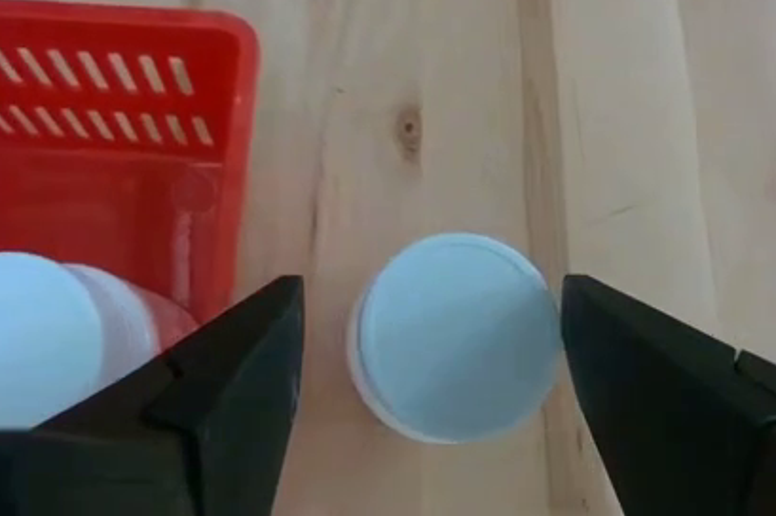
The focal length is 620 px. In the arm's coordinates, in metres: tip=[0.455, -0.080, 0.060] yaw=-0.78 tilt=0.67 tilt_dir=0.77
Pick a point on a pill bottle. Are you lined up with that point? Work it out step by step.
Pill bottle: at (454, 336)
Spot straight below the gripper: (448, 306)
Error right in the image ≈ 0.000 m
Error up in the image ≈ -0.006 m
Image right, in the arm's axes = (cos(yaw), sin(yaw)) = (cos(-0.78), sin(-0.78)) = (0.711, -0.703)
Image up, in the arm's axes = (-sin(yaw), cos(yaw)) = (0.703, 0.711)
Move = error right × image right + error up × image up = 0.000 × (0.711, -0.703) + (-0.006) × (0.703, 0.711) = (-0.004, -0.004) m
Goal = tip + move = (0.455, -0.080) + (-0.004, -0.004) = (0.451, -0.084) m
Length of the move = √((-0.004)² + (-0.004)²) = 0.006 m
Lined up (within 0.02 m)? 0.006 < 0.02, so yes
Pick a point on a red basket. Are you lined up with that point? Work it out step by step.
Red basket: at (33, 55)
Spot straight below the gripper: (448, 306)
Error right in the image ≈ -0.094 m
Error up in the image ≈ 0.061 m
Image right, in the arm's axes = (cos(yaw), sin(yaw)) = (cos(-0.78), sin(-0.78)) = (0.711, -0.703)
Image up, in the arm's axes = (-sin(yaw), cos(yaw)) = (0.703, 0.711)
Move = error right × image right + error up × image up = -0.094 × (0.711, -0.703) + 0.061 × (0.703, 0.711) = (-0.024, 0.109) m
Goal = tip + move = (0.455, -0.080) + (-0.024, 0.109) = (0.431, 0.029) m
Length of the move = √((-0.024)² + 0.109²) = 0.112 m
Lined up (within 0.02 m)? 0.112 ≥ 0.02, so no
